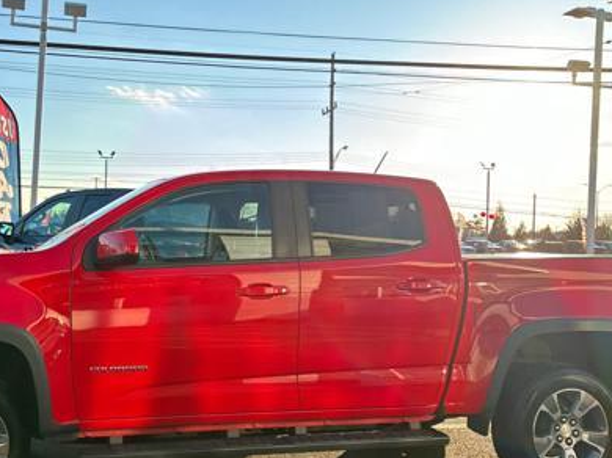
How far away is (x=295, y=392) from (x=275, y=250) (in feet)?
2.65

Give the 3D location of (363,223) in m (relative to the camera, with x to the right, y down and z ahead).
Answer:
(0.34, -0.03, 4.16)

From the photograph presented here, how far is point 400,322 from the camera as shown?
4003 millimetres

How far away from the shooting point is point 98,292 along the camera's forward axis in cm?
349

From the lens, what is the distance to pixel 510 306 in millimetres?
4303

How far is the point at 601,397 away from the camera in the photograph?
177 inches

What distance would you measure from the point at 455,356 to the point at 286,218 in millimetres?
1302

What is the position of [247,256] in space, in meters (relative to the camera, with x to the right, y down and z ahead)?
(-0.33, 0.16, 3.83)

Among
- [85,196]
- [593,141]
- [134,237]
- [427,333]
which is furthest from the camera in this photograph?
[593,141]

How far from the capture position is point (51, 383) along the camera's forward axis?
340 centimetres

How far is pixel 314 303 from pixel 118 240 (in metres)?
1.14

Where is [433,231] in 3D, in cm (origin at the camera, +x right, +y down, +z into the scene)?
(77, 2, 428)

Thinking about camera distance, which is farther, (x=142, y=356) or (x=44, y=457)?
(x=44, y=457)

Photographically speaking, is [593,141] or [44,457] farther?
[593,141]

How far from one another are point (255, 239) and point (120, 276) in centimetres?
81

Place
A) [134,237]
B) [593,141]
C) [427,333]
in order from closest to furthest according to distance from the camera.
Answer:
1. [134,237]
2. [427,333]
3. [593,141]

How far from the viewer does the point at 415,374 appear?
4062mm

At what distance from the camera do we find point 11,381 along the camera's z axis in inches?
143

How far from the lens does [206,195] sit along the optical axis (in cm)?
392

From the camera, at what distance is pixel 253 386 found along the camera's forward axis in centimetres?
374

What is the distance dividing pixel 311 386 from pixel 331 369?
0.15 metres

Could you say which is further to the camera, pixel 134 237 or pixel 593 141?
pixel 593 141

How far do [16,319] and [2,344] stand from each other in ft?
0.72
